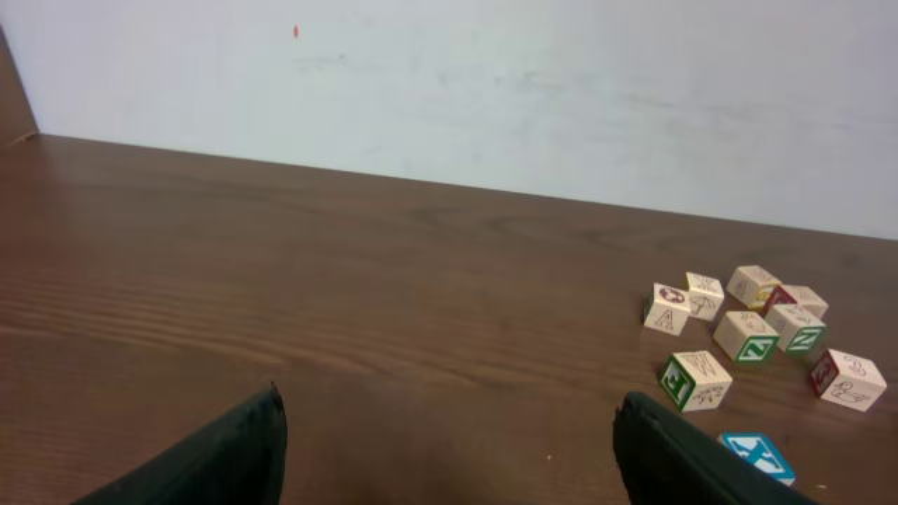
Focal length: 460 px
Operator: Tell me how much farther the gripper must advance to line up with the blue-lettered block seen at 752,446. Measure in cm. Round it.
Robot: Approx. 12 cm
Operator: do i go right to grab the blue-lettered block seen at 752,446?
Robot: Yes
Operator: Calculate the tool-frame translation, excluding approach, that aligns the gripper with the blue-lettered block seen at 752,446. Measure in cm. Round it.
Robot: 18 cm to the right and 15 cm down
